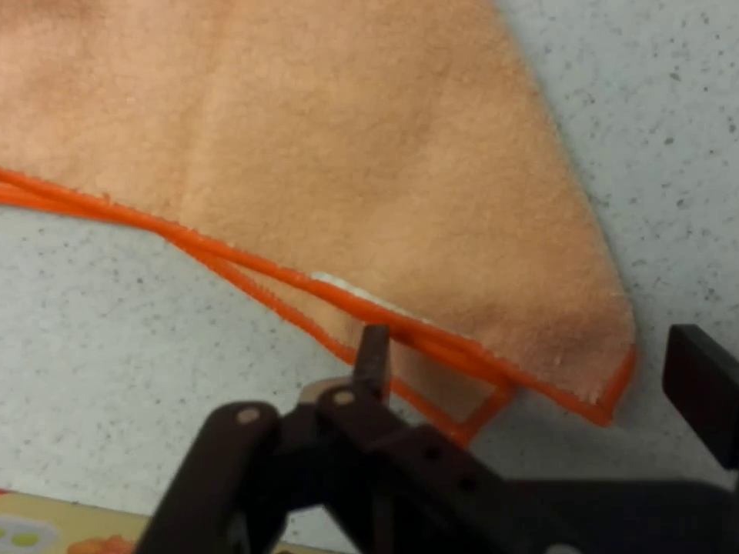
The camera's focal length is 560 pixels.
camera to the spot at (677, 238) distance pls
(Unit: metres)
~0.163 m

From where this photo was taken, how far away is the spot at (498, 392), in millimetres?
~181 mm

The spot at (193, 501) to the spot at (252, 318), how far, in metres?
~0.102 m

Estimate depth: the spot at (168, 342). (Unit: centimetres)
~19.7 cm

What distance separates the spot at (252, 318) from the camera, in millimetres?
~190 mm

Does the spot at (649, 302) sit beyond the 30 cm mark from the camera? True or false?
False

